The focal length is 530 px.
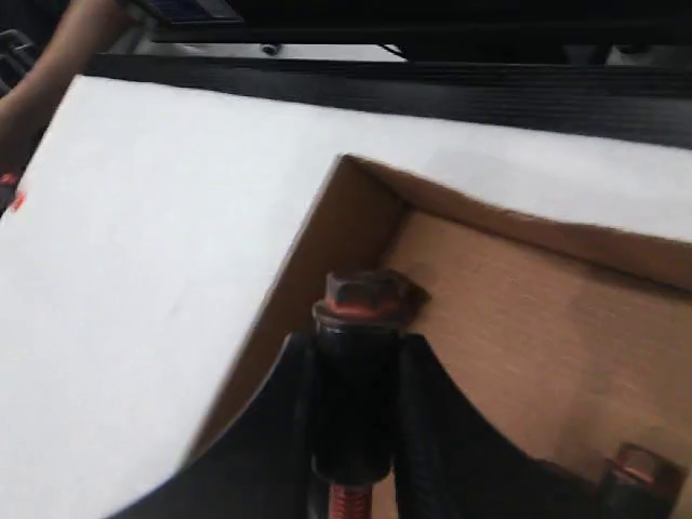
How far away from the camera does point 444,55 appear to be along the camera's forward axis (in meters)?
0.289

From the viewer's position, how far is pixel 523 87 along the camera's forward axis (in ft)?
0.803

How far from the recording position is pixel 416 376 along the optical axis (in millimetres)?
93

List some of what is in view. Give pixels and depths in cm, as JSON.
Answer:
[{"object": "black sleeve", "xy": [351, 406], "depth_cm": 10.5}]

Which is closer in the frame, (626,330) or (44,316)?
(626,330)

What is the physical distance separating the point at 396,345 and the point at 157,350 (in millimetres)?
246

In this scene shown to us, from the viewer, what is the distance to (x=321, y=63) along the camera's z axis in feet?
1.107

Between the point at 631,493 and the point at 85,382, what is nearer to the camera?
the point at 631,493

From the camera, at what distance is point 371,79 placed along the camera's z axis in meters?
0.305

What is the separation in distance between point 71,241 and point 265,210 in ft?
0.681

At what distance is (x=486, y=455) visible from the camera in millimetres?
72

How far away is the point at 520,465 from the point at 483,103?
0.209 m

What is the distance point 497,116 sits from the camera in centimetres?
24.5

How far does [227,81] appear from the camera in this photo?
39.5cm

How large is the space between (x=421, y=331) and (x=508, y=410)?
0.047 metres

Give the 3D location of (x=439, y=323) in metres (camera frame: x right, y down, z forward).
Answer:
(0.036, 0.036, 0.217)

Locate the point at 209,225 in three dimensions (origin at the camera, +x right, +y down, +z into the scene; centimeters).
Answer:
(-8.9, -0.7, 33.5)

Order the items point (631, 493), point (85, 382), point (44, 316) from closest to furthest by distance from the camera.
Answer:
point (631, 493)
point (85, 382)
point (44, 316)
